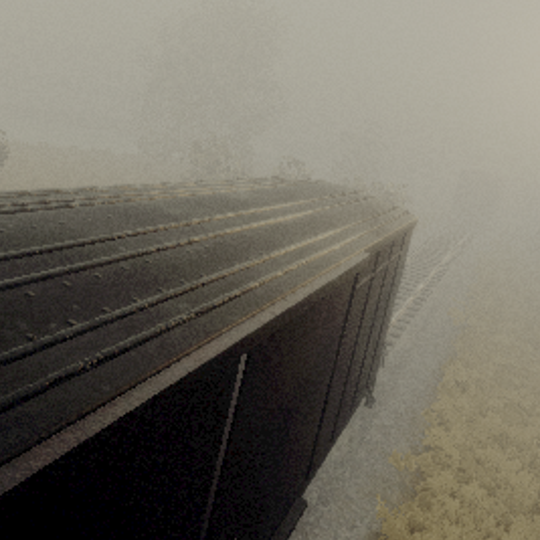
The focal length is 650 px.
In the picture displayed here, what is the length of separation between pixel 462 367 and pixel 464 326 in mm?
6761

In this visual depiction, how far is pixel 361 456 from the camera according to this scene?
45.8 ft

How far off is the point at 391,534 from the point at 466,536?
2109 mm

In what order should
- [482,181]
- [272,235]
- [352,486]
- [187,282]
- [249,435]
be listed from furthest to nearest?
[482,181]
[352,486]
[272,235]
[249,435]
[187,282]

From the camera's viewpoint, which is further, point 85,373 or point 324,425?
point 324,425

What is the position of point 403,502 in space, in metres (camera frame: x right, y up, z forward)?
(2.52, -4.29, 13.09)

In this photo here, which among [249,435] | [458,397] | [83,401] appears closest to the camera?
[83,401]

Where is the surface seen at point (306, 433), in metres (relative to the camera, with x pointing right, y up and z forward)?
(0.46, -2.02, 8.66)

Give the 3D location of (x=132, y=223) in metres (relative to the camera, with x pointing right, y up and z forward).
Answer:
(-1.26, 0.45, 5.88)

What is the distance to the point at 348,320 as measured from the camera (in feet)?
30.5

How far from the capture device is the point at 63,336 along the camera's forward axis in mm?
3509

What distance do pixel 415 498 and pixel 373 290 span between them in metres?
5.13

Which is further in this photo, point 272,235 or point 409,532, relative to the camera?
point 409,532

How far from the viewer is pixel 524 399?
19.7m

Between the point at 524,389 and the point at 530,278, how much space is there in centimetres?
2131

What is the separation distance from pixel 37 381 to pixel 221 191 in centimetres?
622

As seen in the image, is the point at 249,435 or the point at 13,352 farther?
the point at 249,435

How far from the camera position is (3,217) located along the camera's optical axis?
199 inches

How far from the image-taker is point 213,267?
553 cm
